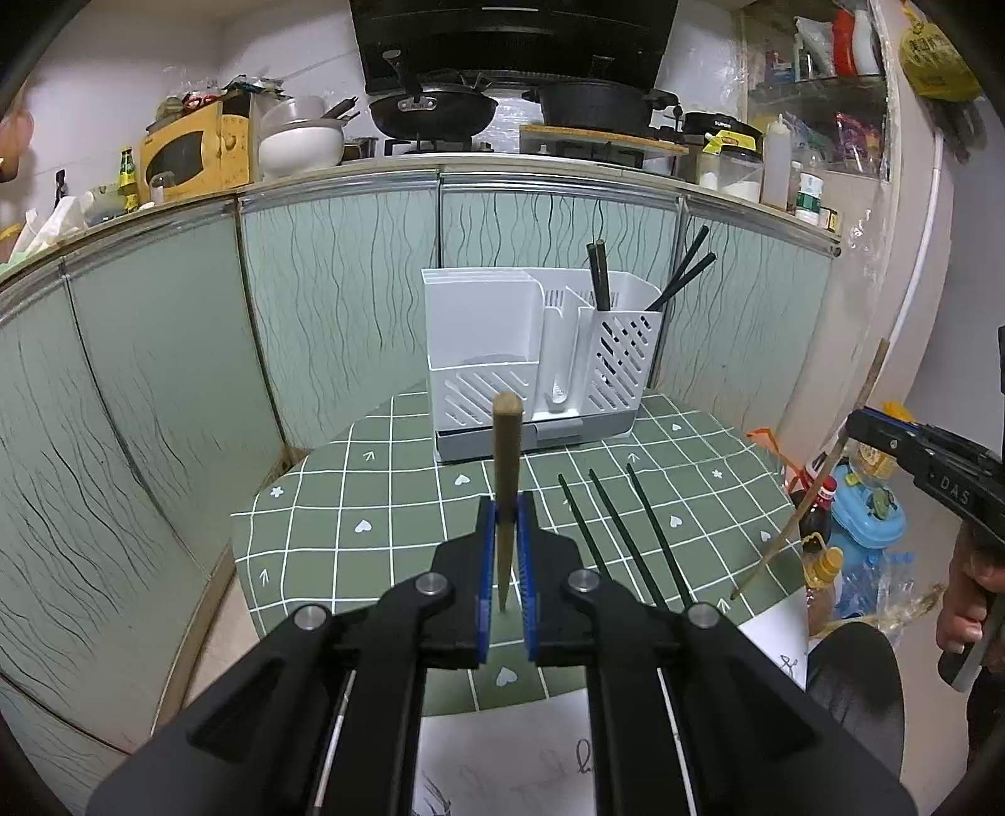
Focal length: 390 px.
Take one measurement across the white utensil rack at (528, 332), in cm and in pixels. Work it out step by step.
Actual size ≈ 18.9 cm
Edges: (540, 269), (551, 444)
Size in the image = √((551 - 540)² + (444 - 269)²) = 175 px
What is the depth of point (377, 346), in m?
0.78
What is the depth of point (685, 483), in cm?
39.1
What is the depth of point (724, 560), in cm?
30.2
